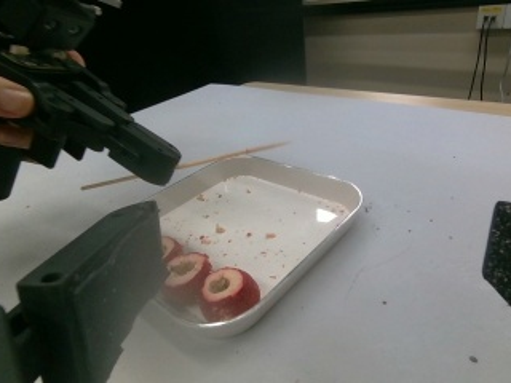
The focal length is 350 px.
If a robot cleared objects in order of distance from the camera, nearest first, would the red fruit at pixel 230,291 be cleared before the stick at pixel 95,185?
1. yes
2. no
-> 1
A vertical line starts at the photo's centre and slides sideways. To cross the stick at pixel 95,185 before reaching a side edge, which way should it slide, left or right?
1. right
2. left
-> 2
Measuring in pixels up from the bottom edge of the photo, is the stick at pixel 95,185 at a greater height than the red fruit at pixel 230,291?
1. yes
2. no
-> 1
To crop away whatever lies beyond the stick at pixel 95,185, on the side opposite the red fruit at pixel 230,291, which edge of the image would you trim, left or right?
1. right
2. left
-> 2
In a y-up frame laid over the photo, is the y component of the offset vector from the red fruit at pixel 230,291 toward the stick at pixel 95,185 negative or positive?
1. negative
2. positive
-> 2
If they were matching objects, which would take up more pixels in this wrist-camera shot, the red fruit at pixel 230,291 or the stick at pixel 95,185?
1. the red fruit
2. the stick
-> 1
